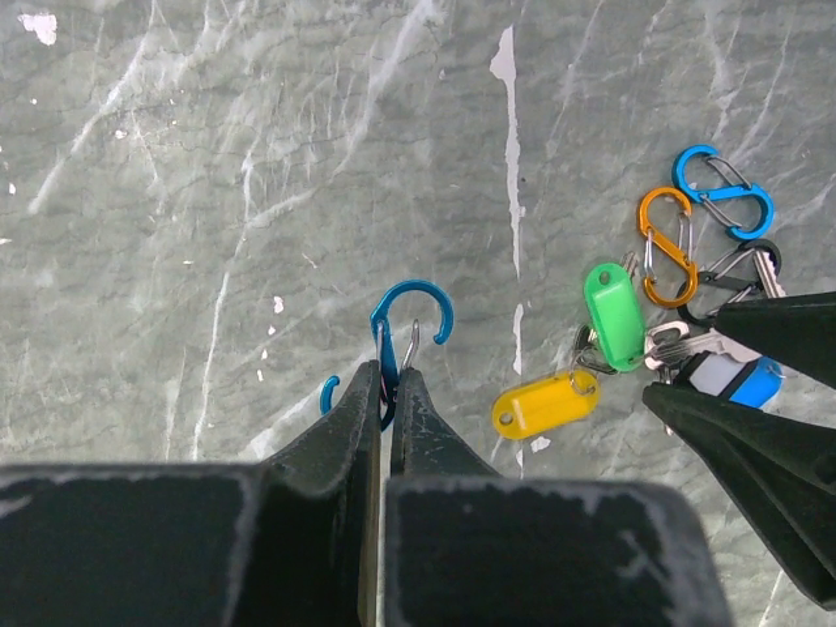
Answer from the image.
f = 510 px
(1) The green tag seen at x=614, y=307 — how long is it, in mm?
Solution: 48
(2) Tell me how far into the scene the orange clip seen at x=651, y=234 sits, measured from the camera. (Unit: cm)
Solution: 21.5
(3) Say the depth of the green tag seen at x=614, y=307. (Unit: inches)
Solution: 8.6
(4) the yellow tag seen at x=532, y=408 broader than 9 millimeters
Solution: Yes
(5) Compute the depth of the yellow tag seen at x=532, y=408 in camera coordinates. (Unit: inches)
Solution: 8.8
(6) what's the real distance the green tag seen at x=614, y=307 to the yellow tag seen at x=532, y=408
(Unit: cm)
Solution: 5.6
